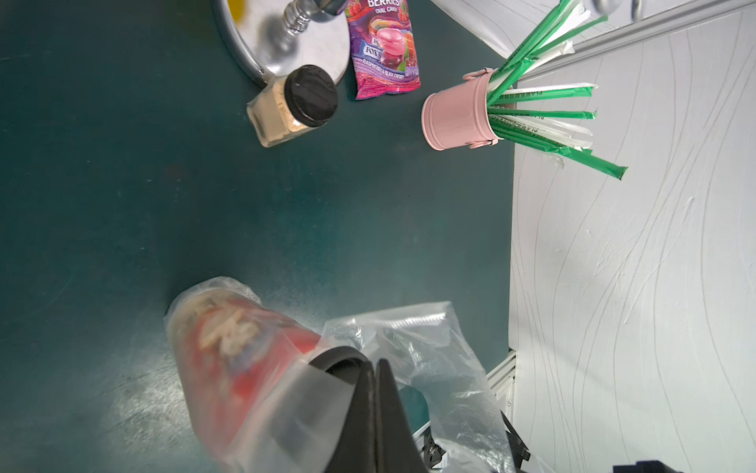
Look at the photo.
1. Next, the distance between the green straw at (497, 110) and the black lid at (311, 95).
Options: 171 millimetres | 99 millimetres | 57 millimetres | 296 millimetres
296 millimetres
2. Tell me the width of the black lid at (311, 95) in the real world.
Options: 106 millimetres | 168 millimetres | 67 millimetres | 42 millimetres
42 millimetres
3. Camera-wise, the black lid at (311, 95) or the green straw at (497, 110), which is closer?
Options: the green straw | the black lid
the black lid
